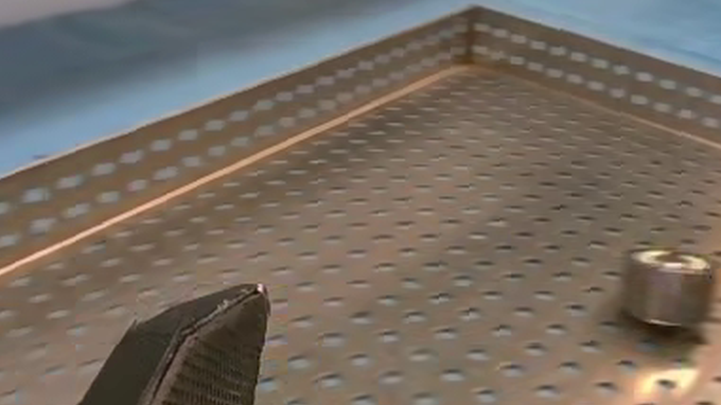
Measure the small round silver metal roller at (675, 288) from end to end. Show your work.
Real size ≈ 3.3 cm
Endpoints: (624, 281), (712, 294)
Apparent size = sqrt((712 - 624)^2 + (294 - 281)^2) = 89 px
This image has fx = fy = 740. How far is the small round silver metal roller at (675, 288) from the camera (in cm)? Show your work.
Distance = focal length * real size / apparent size = 740 * 3.3 / 89 = 27.4 cm
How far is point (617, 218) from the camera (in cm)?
34.2
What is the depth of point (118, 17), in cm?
51.4
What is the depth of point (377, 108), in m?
0.42
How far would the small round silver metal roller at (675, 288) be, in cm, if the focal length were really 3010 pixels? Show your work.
Distance = focal length * real size / apparent size = 3010 * 3.3 / 89 = 111.6 cm
